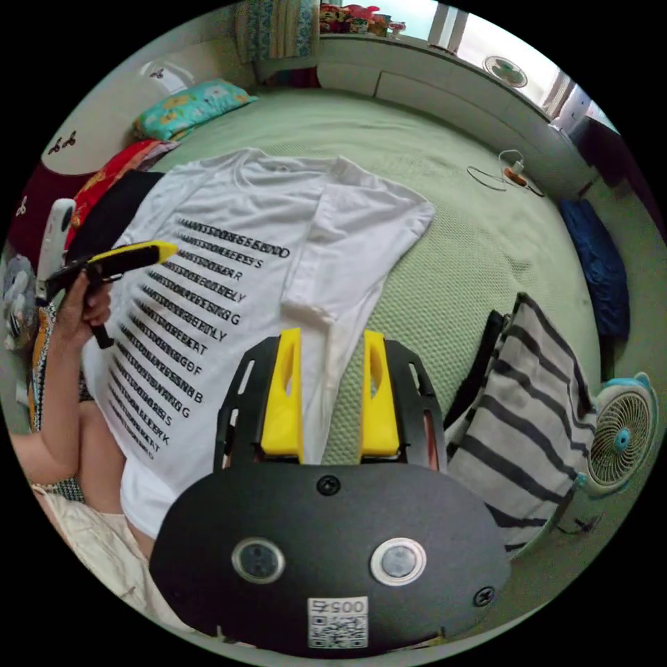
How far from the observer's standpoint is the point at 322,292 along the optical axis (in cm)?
24.1

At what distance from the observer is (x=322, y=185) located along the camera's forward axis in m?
0.28

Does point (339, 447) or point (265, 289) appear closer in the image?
point (339, 447)

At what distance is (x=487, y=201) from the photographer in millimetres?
357

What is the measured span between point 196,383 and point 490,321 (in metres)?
0.43

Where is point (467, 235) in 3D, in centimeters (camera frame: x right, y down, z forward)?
(25.6, -19.7, 29.7)

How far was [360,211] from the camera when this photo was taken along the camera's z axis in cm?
27.3

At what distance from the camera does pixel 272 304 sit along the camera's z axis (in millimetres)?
241

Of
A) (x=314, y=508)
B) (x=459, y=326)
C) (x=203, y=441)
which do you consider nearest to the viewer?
(x=314, y=508)

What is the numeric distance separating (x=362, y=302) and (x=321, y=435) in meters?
0.16

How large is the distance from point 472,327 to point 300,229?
0.30 m

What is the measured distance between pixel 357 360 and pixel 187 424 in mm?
245

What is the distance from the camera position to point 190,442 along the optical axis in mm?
193

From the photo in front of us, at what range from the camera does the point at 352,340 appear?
224mm

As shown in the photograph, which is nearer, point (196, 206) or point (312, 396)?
point (312, 396)

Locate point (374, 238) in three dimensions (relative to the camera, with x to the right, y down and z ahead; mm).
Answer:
(55, -145, 263)

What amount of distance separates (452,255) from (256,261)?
31.5cm

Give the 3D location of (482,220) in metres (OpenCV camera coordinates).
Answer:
(0.333, -0.265, 0.321)

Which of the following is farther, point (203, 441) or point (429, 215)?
point (429, 215)

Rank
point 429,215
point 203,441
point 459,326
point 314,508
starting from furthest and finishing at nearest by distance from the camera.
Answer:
point 429,215 > point 459,326 > point 203,441 > point 314,508

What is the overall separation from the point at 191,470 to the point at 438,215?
58.2 centimetres

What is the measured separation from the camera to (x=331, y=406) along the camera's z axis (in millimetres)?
210

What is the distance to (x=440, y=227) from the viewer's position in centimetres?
29.1
